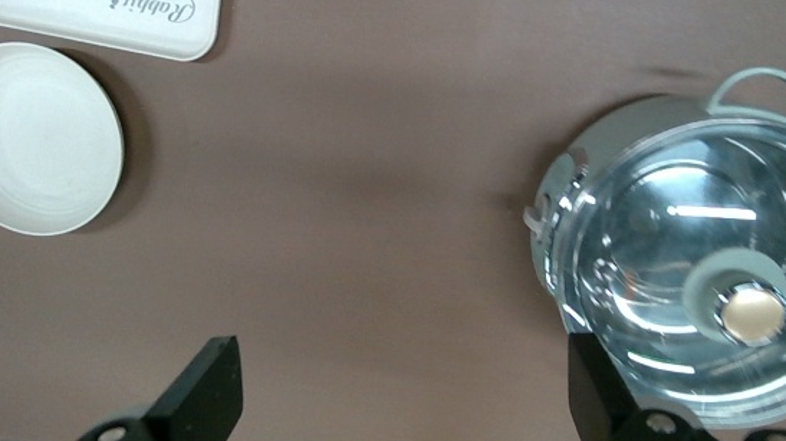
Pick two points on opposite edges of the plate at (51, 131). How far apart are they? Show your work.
Real span ≈ 18.8 cm
Edge pixels: (51, 50), (51, 234)
Span in the image = 234 − 50 = 184 px
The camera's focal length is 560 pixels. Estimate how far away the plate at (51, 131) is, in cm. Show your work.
Distance from the camera = focal length × real span / span in the image = 560 × 18.8 / 184 = 57.2 cm
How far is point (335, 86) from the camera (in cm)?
54.1
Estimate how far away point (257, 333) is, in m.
0.593
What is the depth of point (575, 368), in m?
0.140
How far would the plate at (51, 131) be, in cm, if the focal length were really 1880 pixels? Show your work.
Distance from the camera = focal length × real span / span in the image = 1880 × 18.8 / 184 = 192.1 cm
